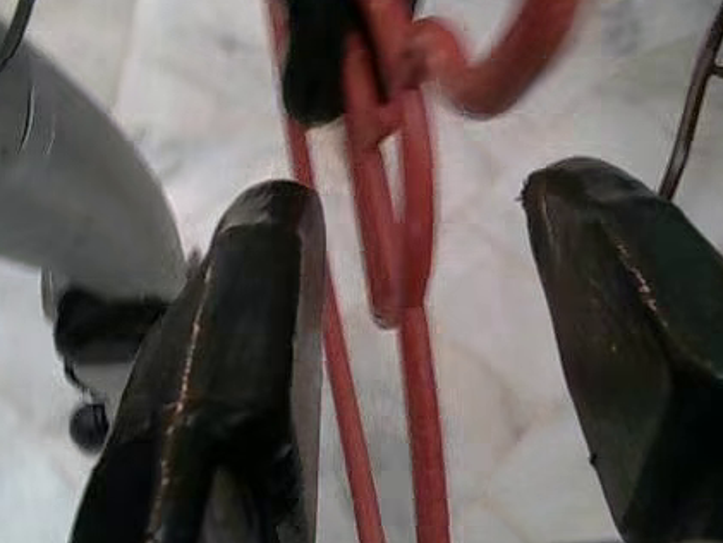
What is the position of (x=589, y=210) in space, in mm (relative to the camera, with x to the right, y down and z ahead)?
(26, -7, 77)

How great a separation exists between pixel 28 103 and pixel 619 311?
0.253 metres

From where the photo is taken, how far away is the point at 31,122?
26.3cm

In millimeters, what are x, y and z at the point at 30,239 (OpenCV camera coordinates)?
(-143, -14, 300)

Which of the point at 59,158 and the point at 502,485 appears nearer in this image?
the point at 59,158

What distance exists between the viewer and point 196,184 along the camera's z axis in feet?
2.897

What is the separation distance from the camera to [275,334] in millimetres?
66

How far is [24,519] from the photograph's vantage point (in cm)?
79.5

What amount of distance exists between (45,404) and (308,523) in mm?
860

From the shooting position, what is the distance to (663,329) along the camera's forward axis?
6.4 centimetres

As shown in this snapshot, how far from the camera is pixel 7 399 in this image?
0.848m

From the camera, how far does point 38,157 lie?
0.272m

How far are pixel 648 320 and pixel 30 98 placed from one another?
0.846ft

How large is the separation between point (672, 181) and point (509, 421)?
401mm

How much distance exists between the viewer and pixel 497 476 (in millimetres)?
795

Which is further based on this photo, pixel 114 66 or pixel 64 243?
pixel 114 66

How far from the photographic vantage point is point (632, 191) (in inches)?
3.11

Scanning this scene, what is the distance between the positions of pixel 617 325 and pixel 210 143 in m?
0.882

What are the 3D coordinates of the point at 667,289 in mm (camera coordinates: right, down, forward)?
(29, 2, 65)

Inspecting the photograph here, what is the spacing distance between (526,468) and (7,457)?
1.980ft
